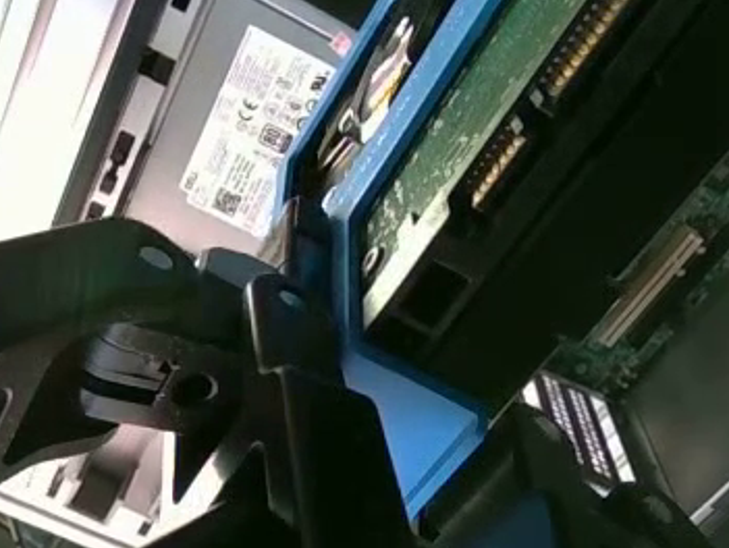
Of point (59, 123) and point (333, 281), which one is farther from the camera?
point (59, 123)

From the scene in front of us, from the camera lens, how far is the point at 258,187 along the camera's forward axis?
341mm

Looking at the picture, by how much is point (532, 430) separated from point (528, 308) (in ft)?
0.06

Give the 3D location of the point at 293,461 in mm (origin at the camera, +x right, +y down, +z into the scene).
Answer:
(-7, 20, 84)

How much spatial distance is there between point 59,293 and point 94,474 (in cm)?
56.3

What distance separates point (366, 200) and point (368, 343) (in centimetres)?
3.6

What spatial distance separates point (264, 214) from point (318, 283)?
0.671 feet

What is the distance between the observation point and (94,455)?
602 millimetres

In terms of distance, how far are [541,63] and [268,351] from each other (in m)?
0.06

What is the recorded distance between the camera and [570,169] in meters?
0.12

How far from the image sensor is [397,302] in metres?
0.13

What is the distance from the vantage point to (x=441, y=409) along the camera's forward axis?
13.1 cm

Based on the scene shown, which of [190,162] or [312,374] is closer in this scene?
[312,374]

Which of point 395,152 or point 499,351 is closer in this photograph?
point 499,351

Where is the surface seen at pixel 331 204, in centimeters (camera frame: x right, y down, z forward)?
(-0.7, -1.4, 17.2)

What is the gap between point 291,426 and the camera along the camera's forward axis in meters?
0.09

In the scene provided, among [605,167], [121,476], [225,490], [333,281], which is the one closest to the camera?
[225,490]

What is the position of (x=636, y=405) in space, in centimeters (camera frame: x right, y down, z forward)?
(17.6, 8.6, 53.8)

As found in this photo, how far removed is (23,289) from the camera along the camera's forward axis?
0.09m

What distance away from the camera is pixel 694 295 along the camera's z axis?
0.52 metres

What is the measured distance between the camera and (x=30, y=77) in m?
0.48

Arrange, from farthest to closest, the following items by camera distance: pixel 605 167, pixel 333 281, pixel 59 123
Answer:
pixel 59 123 → pixel 333 281 → pixel 605 167

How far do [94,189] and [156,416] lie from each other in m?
0.24
